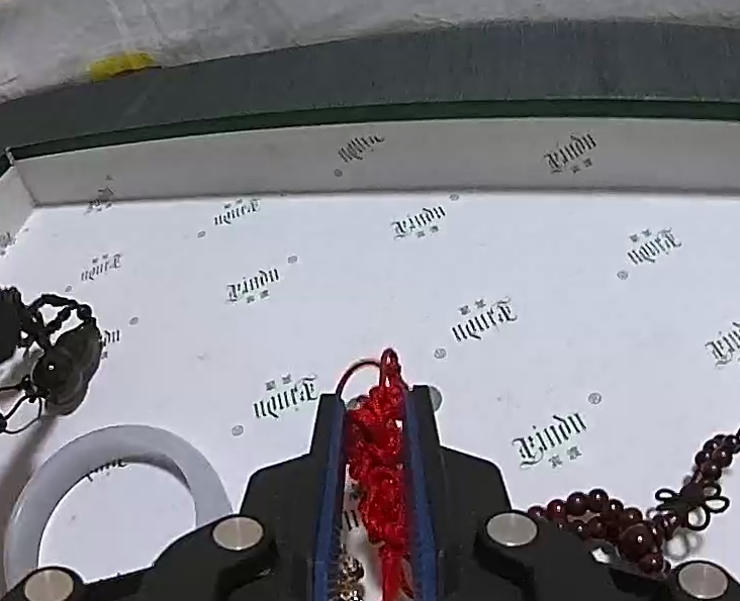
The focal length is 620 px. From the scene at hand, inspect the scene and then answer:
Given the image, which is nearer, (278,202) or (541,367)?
(541,367)

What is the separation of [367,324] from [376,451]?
0.219ft

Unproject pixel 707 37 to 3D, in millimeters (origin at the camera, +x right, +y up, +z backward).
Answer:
(196, 149, -297)

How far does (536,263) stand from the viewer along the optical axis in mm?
185

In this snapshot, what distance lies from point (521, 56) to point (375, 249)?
180mm

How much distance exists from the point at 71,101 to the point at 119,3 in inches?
3.63

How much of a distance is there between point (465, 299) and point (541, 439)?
0.169 feet

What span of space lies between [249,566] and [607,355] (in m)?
0.12

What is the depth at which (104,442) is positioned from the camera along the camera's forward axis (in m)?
0.16

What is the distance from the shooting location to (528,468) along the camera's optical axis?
141 mm

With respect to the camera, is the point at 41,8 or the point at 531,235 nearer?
the point at 531,235

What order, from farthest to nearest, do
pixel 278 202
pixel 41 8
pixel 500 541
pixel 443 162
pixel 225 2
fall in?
pixel 41 8 → pixel 225 2 → pixel 278 202 → pixel 443 162 → pixel 500 541

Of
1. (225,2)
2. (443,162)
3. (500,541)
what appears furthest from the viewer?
(225,2)

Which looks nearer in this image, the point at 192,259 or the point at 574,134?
the point at 574,134

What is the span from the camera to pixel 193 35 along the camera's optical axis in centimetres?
42.1

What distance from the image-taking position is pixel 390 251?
0.20m

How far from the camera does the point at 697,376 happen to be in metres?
0.14

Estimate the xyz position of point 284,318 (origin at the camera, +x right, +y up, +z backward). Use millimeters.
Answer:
(-26, -6, -191)

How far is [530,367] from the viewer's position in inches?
6.32

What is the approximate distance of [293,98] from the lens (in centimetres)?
32.9

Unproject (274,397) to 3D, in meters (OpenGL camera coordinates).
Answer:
(-0.027, -0.027, -0.171)

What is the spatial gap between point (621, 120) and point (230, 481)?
0.16 m

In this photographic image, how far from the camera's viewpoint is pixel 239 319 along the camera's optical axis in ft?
0.64
